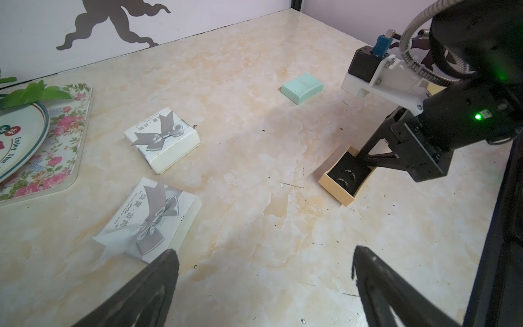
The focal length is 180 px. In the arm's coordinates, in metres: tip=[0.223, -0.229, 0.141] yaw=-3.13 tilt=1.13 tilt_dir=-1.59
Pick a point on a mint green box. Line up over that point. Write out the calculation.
Mint green box: pixel (302, 87)
Spot straight below the gripper: (256, 285)
Error right in the picture ~ 0.087 m
Error up in the picture ~ 0.320 m
Picture right, in the arm's axes = (cos(yaw), sin(yaw)) = (cos(-3.13), sin(-3.13)) = (-1.000, -0.012)
Picture up, in the arm's axes = (-sin(yaw), cos(yaw)) = (0.012, -1.000)
Move = error right * picture right + error up * picture up = 0.087 * (-1.000, -0.012) + 0.320 * (0.012, -1.000) = (-0.083, -0.321) m
New position = tip + move = (0.223, -0.229) + (-0.083, -0.321) = (0.140, -0.550) m
Length of the move = sqrt((-0.083)**2 + (-0.321)**2) = 0.332 m
Lined up already (within 0.02 m)? 0.332 >= 0.02, so no
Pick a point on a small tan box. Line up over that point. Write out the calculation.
Small tan box: pixel (329, 184)
Spot straight below the gripper: (256, 285)
Error right in the picture ~ 0.099 m
Error up in the picture ~ 0.111 m
Picture right, in the arm's axes = (cos(yaw), sin(yaw)) = (cos(-3.13), sin(-3.13)) = (-1.000, -0.012)
Picture up, in the arm's axes = (-sin(yaw), cos(yaw)) = (0.012, -1.000)
Move = error right * picture right + error up * picture up = 0.099 * (-1.000, -0.012) + 0.111 * (0.012, -1.000) = (-0.098, -0.112) m
New position = tip + move = (0.223, -0.229) + (-0.098, -0.112) = (0.125, -0.341) m
Length of the move = sqrt((-0.098)**2 + (-0.112)**2) = 0.149 m
Lined up already (within 0.02 m)? 0.149 >= 0.02, so no
